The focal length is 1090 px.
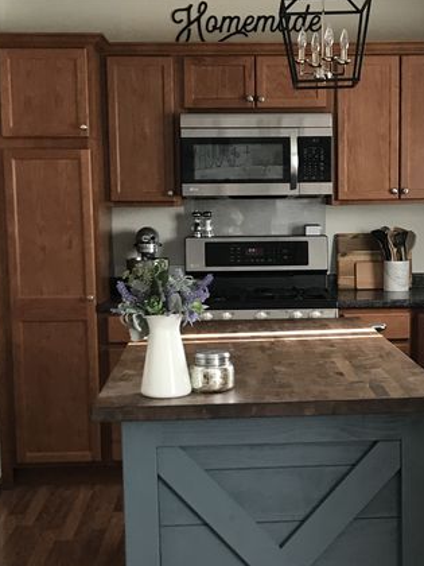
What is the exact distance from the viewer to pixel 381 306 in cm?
548

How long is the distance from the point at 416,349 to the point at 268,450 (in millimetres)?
2854

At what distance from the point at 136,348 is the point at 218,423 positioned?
1241 millimetres

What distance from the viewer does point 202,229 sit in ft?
19.4

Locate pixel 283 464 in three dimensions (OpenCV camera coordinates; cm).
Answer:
(18, 47, 279)

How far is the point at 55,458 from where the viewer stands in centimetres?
556

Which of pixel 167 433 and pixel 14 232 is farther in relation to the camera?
pixel 14 232

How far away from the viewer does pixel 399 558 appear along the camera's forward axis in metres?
2.81

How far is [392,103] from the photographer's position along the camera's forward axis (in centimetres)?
572

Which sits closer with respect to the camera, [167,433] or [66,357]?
[167,433]

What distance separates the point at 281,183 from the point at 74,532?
6.97ft

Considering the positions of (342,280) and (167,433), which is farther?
(342,280)

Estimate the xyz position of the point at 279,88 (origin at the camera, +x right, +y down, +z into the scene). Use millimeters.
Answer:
(351, -1002, 5699)

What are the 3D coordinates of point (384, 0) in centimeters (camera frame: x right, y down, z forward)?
(95, -154, 603)

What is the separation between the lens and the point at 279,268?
5.94 meters

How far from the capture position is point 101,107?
18.7 ft

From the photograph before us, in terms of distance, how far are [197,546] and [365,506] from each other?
0.45m

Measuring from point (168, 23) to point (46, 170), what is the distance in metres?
1.14

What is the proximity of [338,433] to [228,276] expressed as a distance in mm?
3223

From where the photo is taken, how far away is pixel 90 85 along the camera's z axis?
5504 mm

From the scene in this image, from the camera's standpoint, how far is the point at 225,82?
570cm
